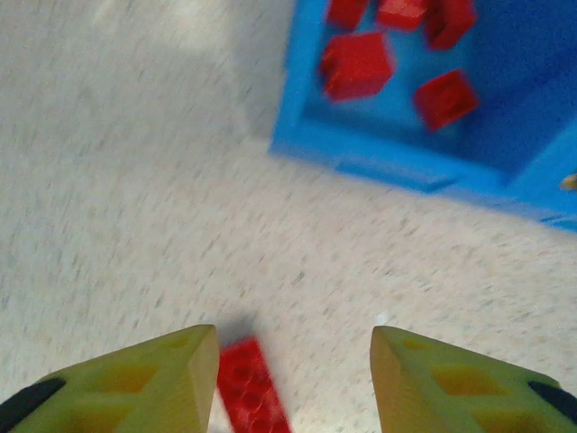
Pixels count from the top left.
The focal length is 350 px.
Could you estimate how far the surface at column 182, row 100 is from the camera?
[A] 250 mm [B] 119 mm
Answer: [A]
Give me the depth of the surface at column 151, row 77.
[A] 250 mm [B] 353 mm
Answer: [A]
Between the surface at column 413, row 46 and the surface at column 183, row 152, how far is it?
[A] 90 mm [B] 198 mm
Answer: [B]
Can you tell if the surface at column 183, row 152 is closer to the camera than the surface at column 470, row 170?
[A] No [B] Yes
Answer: [A]
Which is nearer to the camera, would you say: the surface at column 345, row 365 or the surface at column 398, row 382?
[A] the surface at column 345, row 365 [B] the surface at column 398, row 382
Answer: [B]
